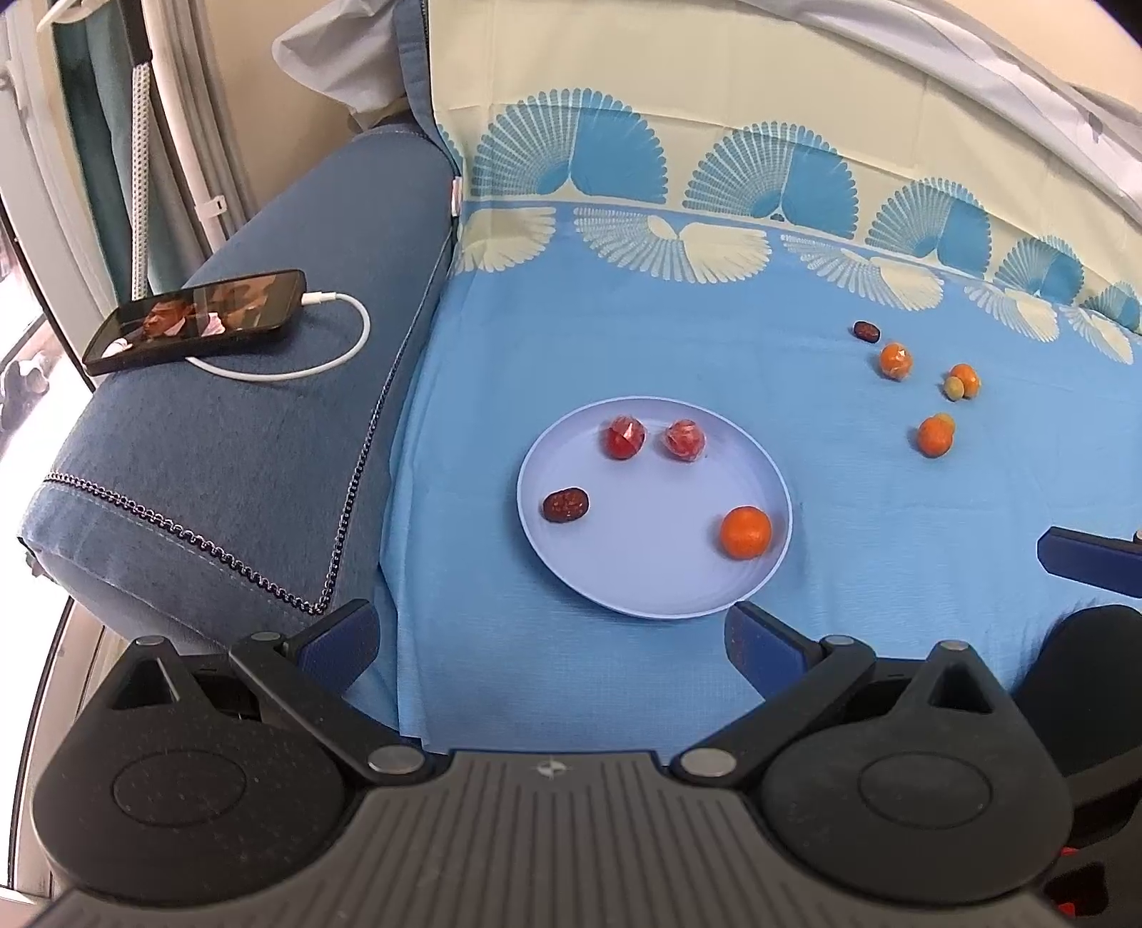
From the camera's view, does putting your hand on the left side of the phone and pushing move the phone toward the dark date?
yes
False or true: from the camera, it is false that the phone is left of the dark date?
false
Viewed upside down, would the phone look lower in the photo than the dark date?
yes
